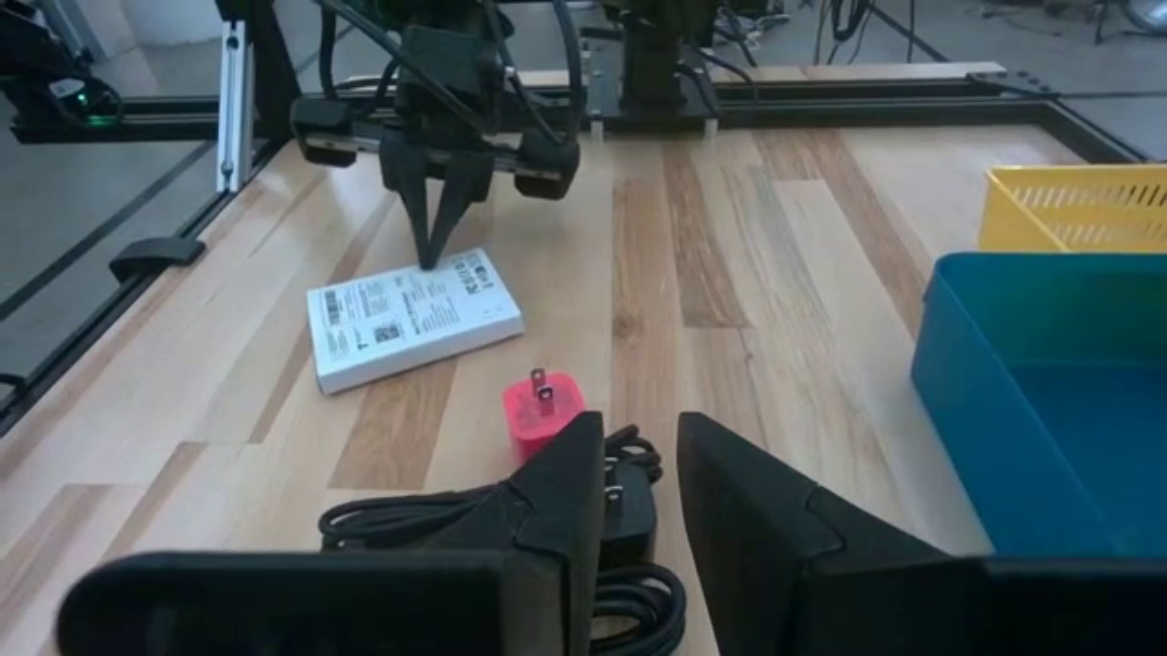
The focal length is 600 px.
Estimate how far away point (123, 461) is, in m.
0.29
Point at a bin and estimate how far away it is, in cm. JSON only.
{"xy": [1056, 390], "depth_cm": 30.8}
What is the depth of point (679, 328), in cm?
35.7
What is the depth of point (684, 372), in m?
0.33
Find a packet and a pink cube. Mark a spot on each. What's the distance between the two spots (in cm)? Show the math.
Packet: at (414, 317), depth: about 35.0 cm
Pink cube: at (542, 414), depth: about 25.9 cm
Offset in the image plane: about 9.3 cm
Depth offset = 35.0 - 25.9 = 9.1 cm
Distance = sqrt(offset in the image plane^2 + depth offset^2) = sqrt(9.3^2 + 9.1^2) = 13.0 cm
